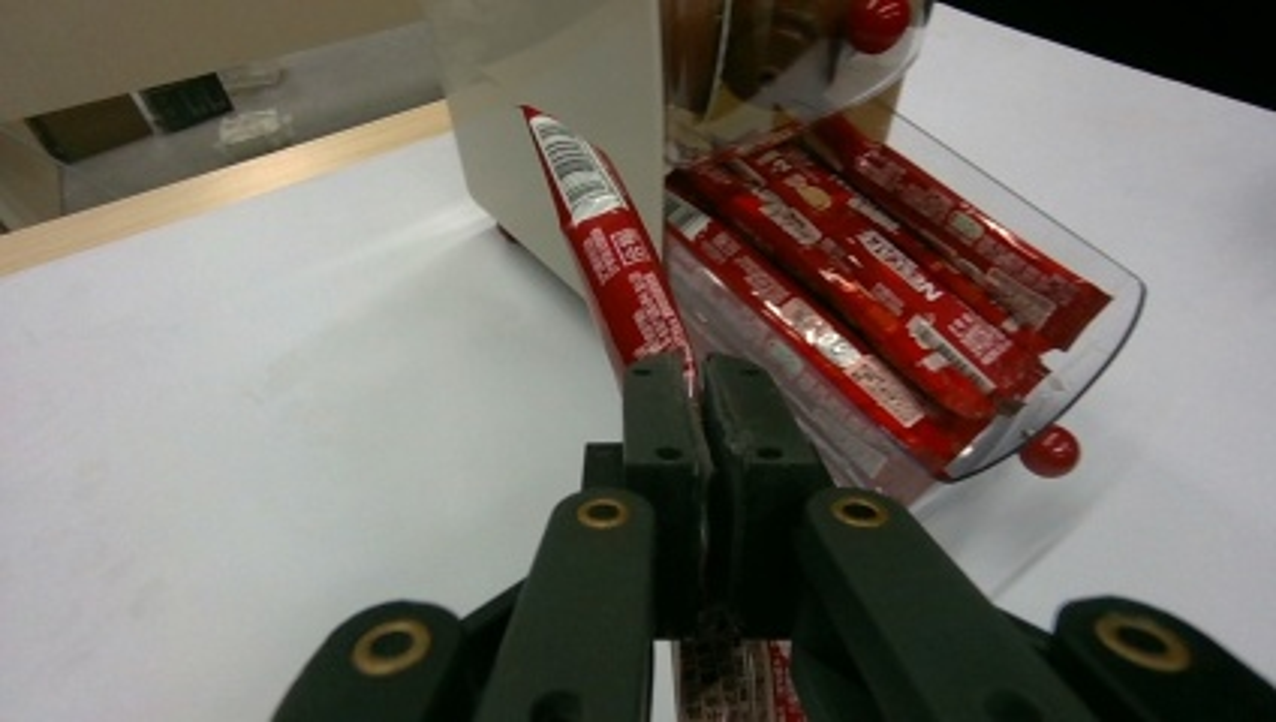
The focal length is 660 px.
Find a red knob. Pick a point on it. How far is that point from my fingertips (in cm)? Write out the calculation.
Where the fingertips would meet: pixel (693, 404), depth: about 11.4 cm
Red knob: pixel (1051, 449), depth: about 20.3 cm
Forward = object depth - fingertip depth = 20.3 - 11.4 = 8.9 cm
Right of the fingertips: about 12.0 cm
Down from the fingertips: about 2.0 cm
Distance = sqrt(forward^2 + right^2 + down^2) = sqrt(8.9^2 + 12.0^2 + 2.0^2) = 15.1 cm
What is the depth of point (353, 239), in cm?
35.1
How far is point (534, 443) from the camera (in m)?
0.255
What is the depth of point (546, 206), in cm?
27.0
